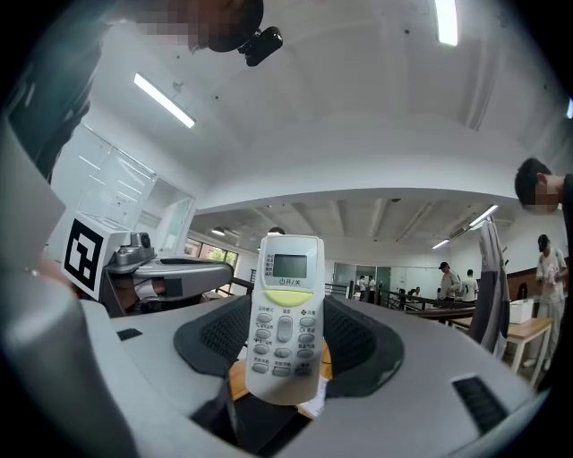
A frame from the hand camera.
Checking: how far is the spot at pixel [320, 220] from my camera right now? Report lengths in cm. 540.6 cm
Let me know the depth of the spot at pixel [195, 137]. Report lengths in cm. 237.9 cm
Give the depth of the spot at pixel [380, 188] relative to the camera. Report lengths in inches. 46.0 in
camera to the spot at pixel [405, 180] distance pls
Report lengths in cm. 107.2 cm
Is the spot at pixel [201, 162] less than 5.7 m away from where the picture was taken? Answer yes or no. yes
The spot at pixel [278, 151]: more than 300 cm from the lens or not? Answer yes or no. no
